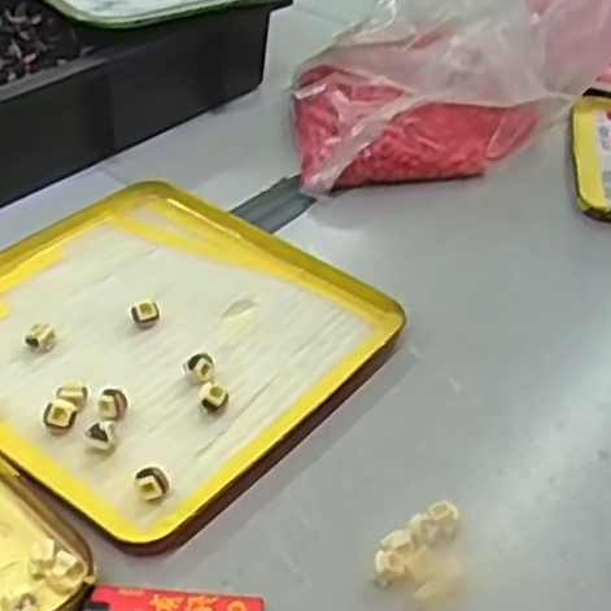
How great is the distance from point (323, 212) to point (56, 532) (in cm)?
33.2

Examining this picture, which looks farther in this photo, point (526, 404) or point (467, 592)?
point (526, 404)

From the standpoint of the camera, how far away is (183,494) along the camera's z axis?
1.463 feet

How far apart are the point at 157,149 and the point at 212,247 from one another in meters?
0.159

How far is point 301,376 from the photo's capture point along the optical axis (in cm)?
51.2

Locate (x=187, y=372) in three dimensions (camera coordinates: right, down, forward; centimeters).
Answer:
(-6.8, 3.9, 50.8)

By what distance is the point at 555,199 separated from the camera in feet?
2.270

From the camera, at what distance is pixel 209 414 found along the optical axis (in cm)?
49.0

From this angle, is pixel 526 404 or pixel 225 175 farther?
pixel 225 175

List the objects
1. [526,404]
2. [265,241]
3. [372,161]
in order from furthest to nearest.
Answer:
1. [372,161]
2. [265,241]
3. [526,404]

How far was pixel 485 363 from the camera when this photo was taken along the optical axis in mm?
531

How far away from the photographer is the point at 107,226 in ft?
1.989

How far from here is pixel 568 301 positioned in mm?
580

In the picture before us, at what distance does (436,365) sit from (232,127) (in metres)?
0.327

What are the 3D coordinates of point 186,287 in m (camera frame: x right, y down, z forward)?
(-0.077, -0.012, 0.568)

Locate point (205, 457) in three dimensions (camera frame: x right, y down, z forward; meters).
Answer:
(-0.053, 0.081, 0.465)

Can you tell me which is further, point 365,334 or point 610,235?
point 610,235

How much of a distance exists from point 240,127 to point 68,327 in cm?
29.4

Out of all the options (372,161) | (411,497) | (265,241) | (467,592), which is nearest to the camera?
(467,592)

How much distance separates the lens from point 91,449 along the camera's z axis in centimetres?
46.5

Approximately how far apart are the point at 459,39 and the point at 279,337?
0.293 m

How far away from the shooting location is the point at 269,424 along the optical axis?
481mm

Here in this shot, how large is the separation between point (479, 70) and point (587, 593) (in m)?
0.408
